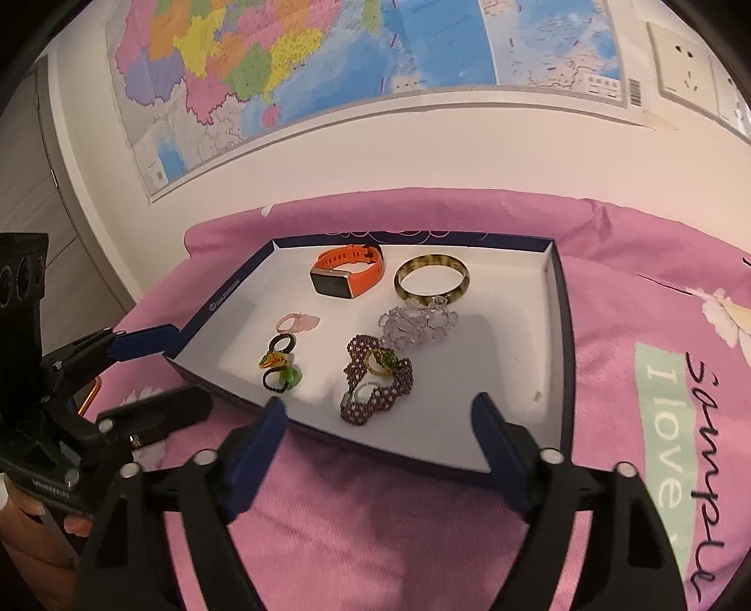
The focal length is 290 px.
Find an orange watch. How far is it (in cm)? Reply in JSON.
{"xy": [329, 281], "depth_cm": 24.1}
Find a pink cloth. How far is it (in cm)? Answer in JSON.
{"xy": [337, 529], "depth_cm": 11.8}
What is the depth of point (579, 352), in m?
0.155
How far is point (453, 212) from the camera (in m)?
0.281
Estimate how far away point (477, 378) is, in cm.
16.3
